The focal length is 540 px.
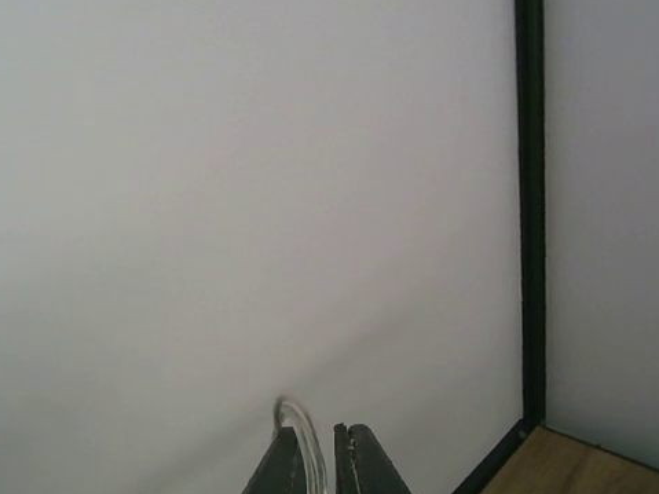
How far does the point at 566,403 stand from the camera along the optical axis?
93.5cm

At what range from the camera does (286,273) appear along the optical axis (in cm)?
52.0

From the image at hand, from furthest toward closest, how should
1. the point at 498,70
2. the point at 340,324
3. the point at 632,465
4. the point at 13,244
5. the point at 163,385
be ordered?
the point at 632,465 > the point at 498,70 > the point at 340,324 > the point at 163,385 > the point at 13,244

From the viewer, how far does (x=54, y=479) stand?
386mm

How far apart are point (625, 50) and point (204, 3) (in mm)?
558

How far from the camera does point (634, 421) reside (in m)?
0.853

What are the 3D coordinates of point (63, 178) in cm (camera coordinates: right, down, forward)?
(-18.1, -4.7, 36.3)

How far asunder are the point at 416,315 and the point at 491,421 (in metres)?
0.323

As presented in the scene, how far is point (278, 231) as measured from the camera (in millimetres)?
504

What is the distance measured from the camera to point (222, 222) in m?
0.458

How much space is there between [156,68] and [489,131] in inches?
19.22

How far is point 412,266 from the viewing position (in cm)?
66.2

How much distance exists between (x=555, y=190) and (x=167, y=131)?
62.5 centimetres

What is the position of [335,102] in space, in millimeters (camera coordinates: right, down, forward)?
(5, -141, 530)

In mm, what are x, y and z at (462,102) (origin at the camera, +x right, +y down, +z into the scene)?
(168, -182, 688)

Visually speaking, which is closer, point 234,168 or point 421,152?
point 234,168

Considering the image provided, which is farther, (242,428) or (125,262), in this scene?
(242,428)

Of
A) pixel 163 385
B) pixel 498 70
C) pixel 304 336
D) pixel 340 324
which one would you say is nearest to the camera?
pixel 163 385

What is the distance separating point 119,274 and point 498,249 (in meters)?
0.582

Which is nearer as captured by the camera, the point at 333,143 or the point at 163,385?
the point at 163,385

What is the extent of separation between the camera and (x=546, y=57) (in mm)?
771

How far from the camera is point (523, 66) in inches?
30.30

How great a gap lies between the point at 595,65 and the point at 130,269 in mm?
657
